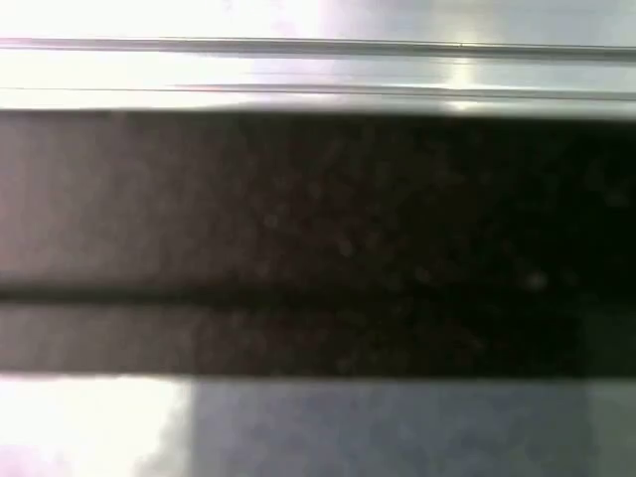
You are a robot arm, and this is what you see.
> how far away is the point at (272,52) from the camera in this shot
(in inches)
The point at (272,52) is at a depth of 7.1 inches.
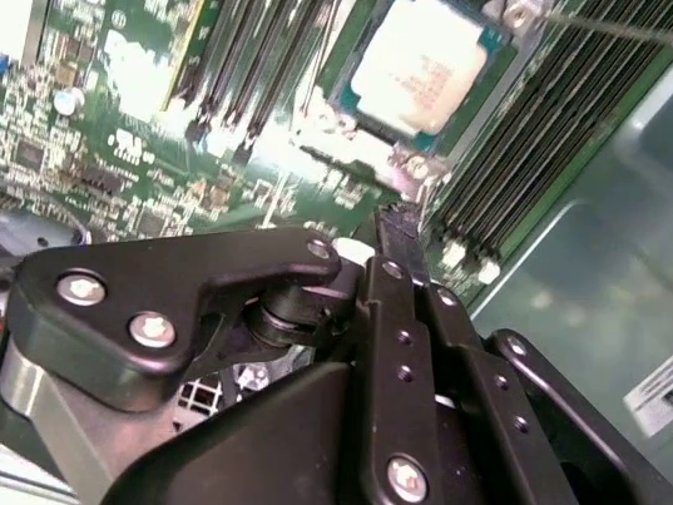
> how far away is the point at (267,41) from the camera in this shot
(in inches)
The point at (267,41) is at a depth of 7.7 inches.
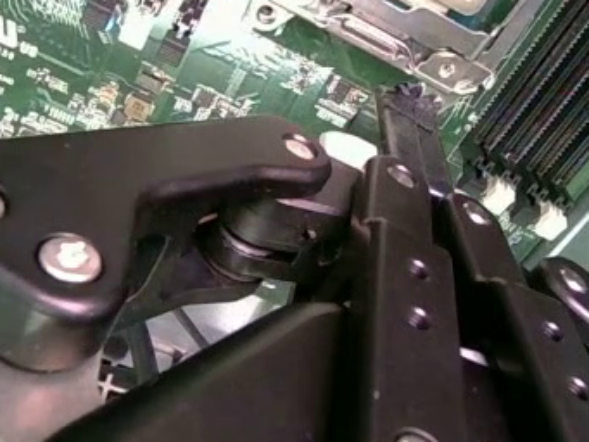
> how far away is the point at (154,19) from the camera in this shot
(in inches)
The point at (154,19) is at a depth of 7.0 inches.
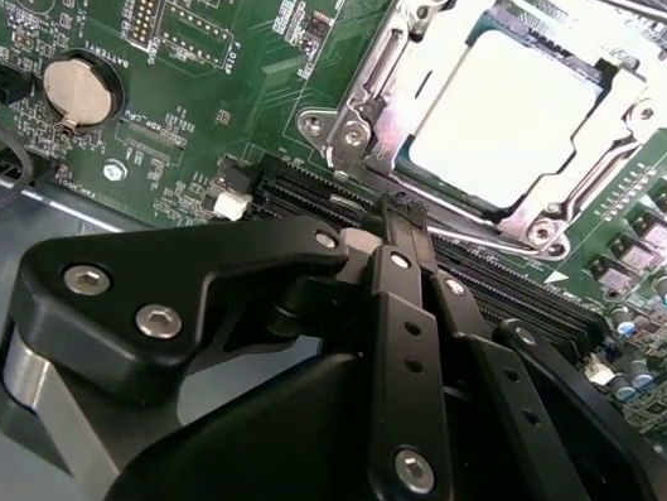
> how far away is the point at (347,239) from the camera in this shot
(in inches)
The point at (347,239) is at a depth of 5.0 inches.
